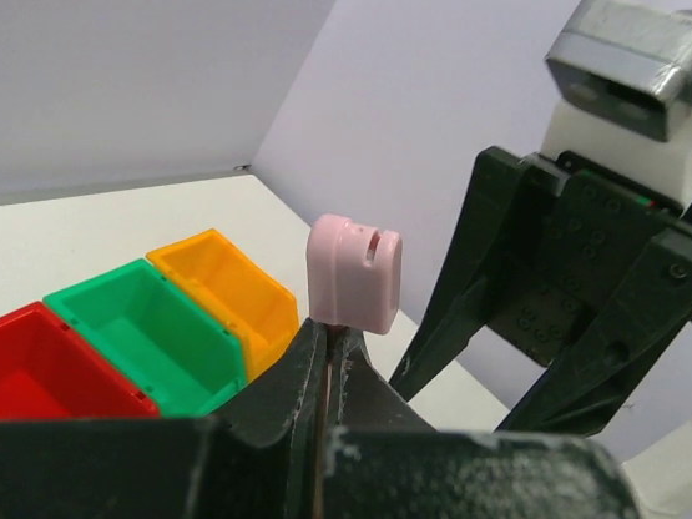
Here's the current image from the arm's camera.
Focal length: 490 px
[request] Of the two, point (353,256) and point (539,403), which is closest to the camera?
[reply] point (353,256)
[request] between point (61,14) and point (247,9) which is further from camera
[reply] point (247,9)
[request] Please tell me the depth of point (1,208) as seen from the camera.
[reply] 57.3 cm
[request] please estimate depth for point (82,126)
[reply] 64.3 cm
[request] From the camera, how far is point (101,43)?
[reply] 57.9 cm
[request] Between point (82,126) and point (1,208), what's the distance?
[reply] 14.7 cm
